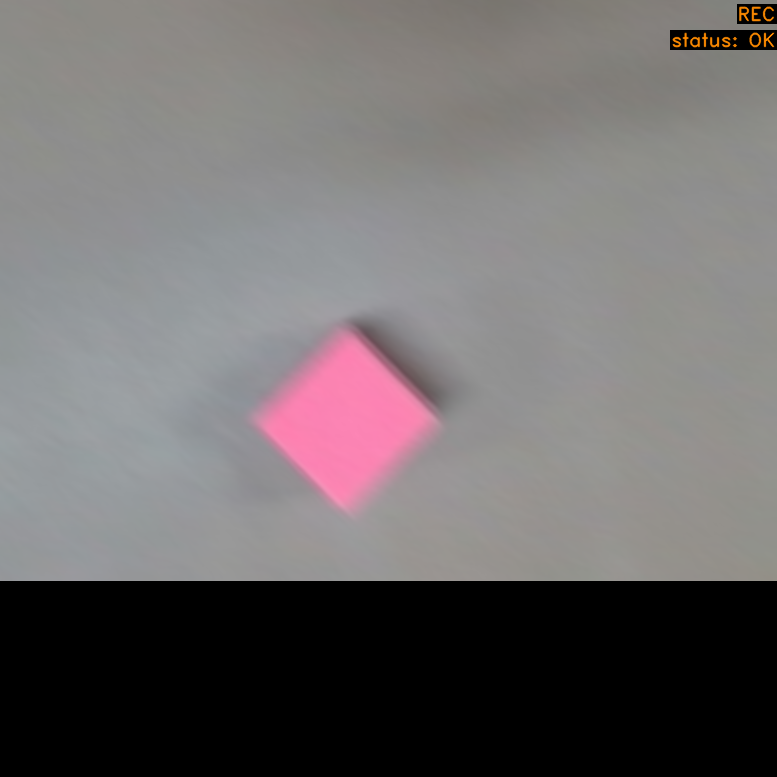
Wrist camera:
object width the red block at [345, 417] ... 6.4 centimetres.
